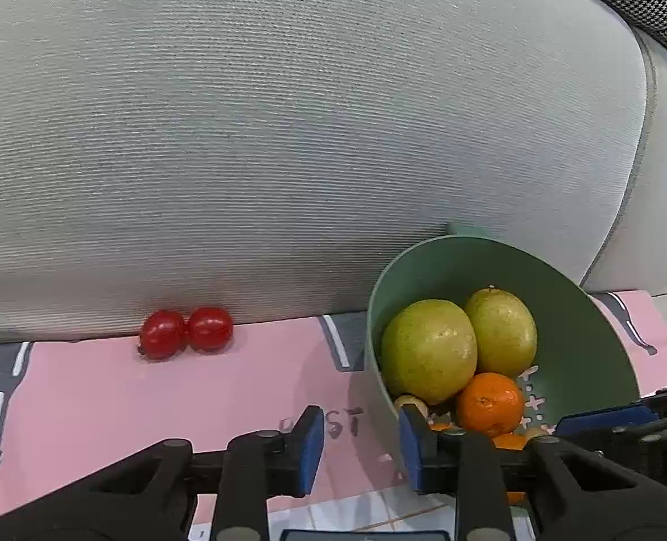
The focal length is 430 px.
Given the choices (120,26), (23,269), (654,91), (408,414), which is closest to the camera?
(408,414)

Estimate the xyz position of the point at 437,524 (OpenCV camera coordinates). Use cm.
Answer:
(6.1, 15.1, 21.4)

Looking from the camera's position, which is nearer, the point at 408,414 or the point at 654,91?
the point at 408,414

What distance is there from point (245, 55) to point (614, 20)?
32.2cm

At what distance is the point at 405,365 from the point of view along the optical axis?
248mm

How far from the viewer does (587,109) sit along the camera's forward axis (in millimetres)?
282

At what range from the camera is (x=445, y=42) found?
23.2 cm

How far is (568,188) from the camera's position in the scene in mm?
314

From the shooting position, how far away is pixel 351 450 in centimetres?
23.9

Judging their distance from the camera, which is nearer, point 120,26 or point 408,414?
point 408,414

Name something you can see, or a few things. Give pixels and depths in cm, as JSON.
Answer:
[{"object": "pink cloth", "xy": [78, 407], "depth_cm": 22.0}]

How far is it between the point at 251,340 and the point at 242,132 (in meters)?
0.14

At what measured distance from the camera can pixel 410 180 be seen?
271mm

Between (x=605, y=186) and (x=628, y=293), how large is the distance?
0.549 feet

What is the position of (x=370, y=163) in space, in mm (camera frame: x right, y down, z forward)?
(22, -67, 257)

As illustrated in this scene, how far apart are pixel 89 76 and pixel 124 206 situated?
7.9 cm

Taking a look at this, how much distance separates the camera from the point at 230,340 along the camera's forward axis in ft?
0.93

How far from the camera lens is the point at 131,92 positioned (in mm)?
194
